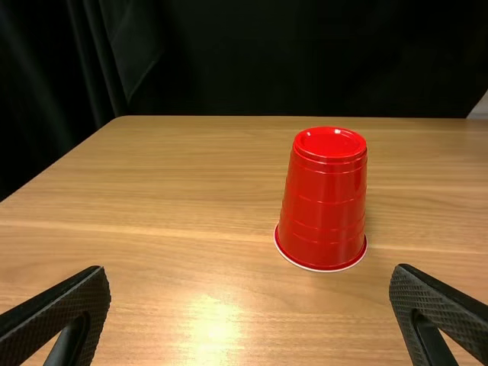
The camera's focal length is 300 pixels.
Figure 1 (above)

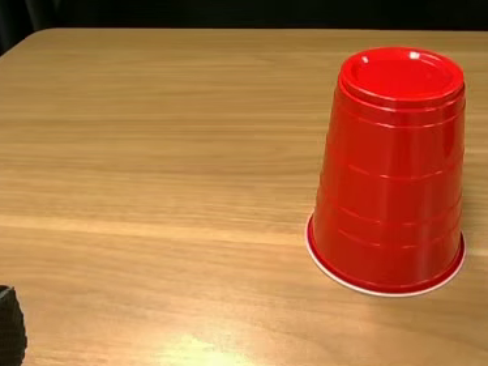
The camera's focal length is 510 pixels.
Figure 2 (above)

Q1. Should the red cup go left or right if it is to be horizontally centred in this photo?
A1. Left.

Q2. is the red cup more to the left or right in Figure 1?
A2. Right.

